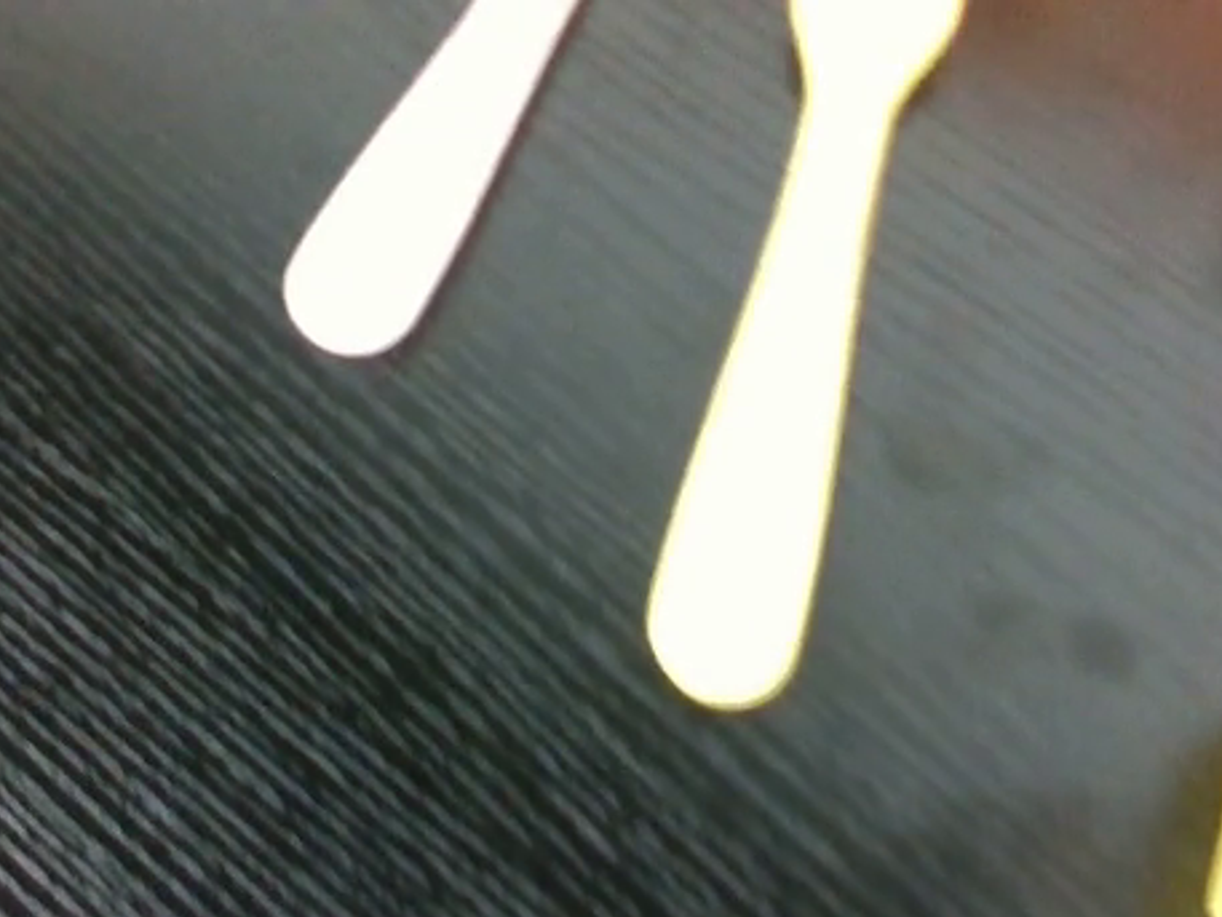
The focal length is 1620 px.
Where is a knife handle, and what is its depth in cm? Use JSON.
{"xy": [418, 185], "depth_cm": 27.9}
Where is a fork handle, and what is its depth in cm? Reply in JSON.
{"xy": [776, 405], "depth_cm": 26.1}
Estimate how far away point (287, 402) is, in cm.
27.4
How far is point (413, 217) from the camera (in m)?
0.28
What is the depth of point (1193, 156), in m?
0.28
